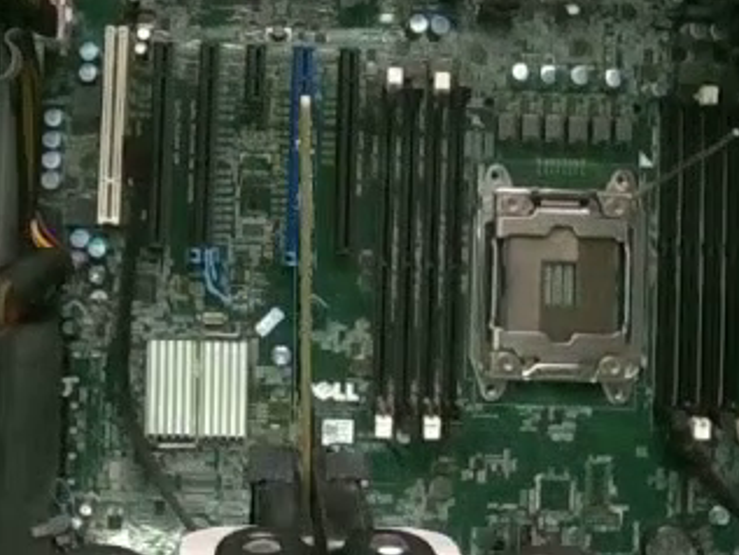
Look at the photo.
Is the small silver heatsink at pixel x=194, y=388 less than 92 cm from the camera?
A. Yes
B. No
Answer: A
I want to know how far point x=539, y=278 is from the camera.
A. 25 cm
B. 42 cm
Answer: B
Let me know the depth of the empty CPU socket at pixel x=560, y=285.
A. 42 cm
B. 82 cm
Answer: A
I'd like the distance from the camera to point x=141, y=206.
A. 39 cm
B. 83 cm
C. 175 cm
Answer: A
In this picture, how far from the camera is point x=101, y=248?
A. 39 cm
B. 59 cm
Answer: A
